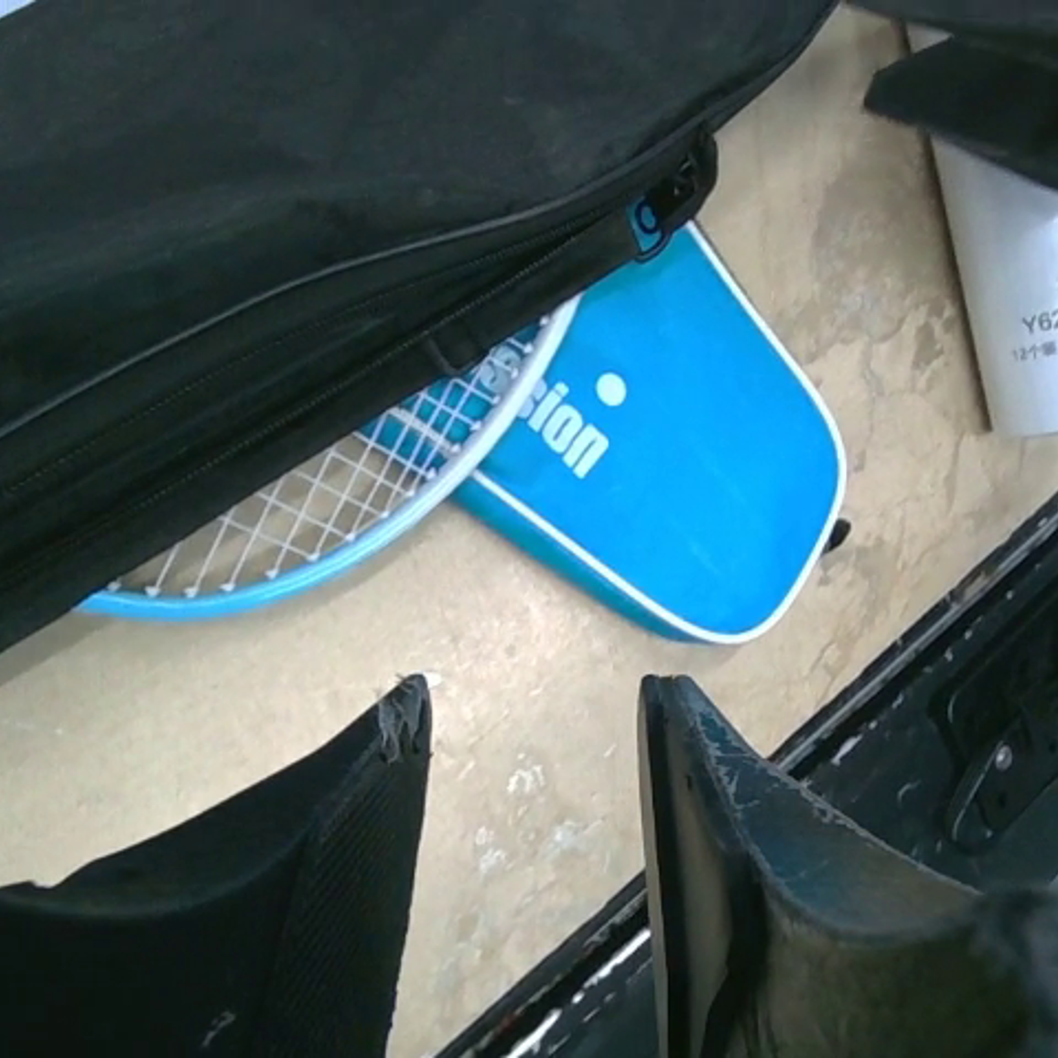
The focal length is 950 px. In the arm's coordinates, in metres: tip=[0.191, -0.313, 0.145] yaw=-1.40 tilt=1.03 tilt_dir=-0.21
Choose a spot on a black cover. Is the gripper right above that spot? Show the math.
Black cover: pixel (113, 232)
Spot straight below the gripper: (322, 664)
Error right in the image ~ -0.060 m
Error up in the image ~ 0.096 m
Image right, in the arm's axes = (cos(yaw), sin(yaw)) = (cos(-1.40), sin(-1.40)) = (0.170, -0.985)
Image up, in the arm's axes = (-sin(yaw), cos(yaw)) = (0.985, 0.170)
Move = error right * image right + error up * image up = -0.060 * (0.170, -0.985) + 0.096 * (0.985, 0.170) = (0.084, 0.075) m
Goal = tip + move = (0.191, -0.313) + (0.084, 0.075) = (0.275, -0.238) m
Length of the move = sqrt(0.084**2 + 0.075**2) = 0.113 m
Lined up (within 0.02 m)? 0.113 >= 0.02, so no
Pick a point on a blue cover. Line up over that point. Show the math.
Blue cover: pixel (657, 479)
Spot straight below the gripper: (322, 664)
Error right in the image ~ 0.100 m
Error up in the image ~ 0.058 m
Image right, in the arm's axes = (cos(yaw), sin(yaw)) = (cos(-1.40), sin(-1.40)) = (0.170, -0.985)
Image up, in the arm's axes = (-sin(yaw), cos(yaw)) = (0.985, 0.170)
Move = error right * image right + error up * image up = 0.100 * (0.170, -0.985) + 0.058 * (0.985, 0.170) = (0.074, -0.089) m
Goal = tip + move = (0.191, -0.313) + (0.074, -0.089) = (0.265, -0.402) m
Length of the move = sqrt(0.074**2 + (-0.089)**2) = 0.116 m
Lined up before moving (within 0.02 m)? 0.116 >= 0.02, so no
